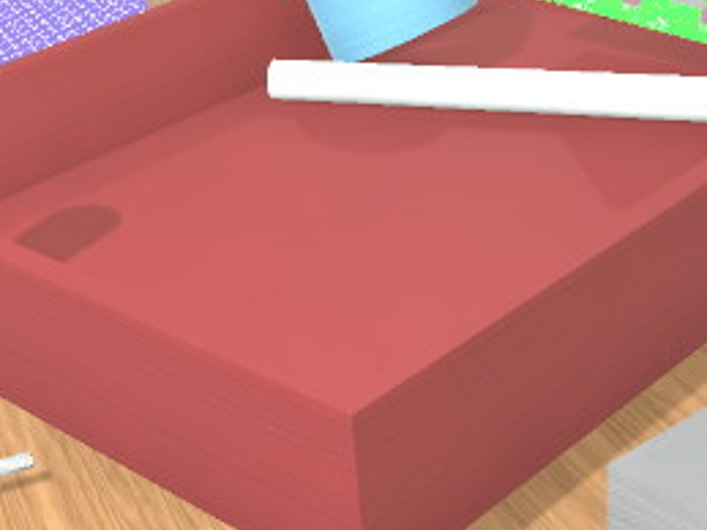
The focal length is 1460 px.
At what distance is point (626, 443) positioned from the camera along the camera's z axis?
569 mm

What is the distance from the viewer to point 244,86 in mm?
935

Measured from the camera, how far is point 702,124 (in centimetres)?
83.3

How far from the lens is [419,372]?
1.582ft

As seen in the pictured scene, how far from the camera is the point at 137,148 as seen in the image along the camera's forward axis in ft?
2.844

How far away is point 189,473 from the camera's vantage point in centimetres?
54.3

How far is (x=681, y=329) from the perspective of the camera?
2.005 ft
